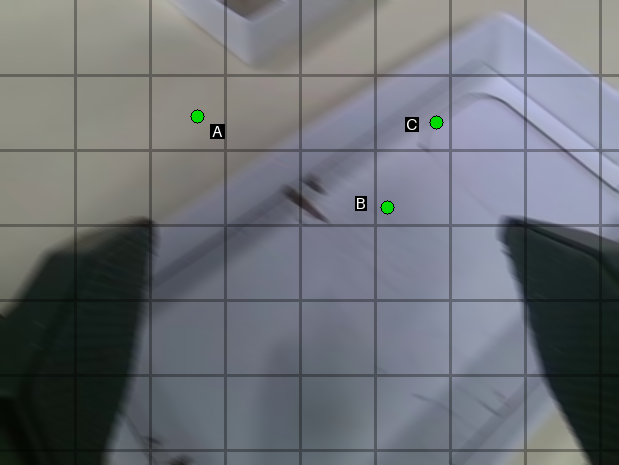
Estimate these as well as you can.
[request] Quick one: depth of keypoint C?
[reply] Its depth is about 19.0 cm.
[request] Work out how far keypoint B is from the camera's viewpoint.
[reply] Somewhere near 17.4 cm.
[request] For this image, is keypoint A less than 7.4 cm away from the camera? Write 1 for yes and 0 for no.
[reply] 0
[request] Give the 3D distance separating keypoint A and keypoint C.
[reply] Just about 8.7 cm.
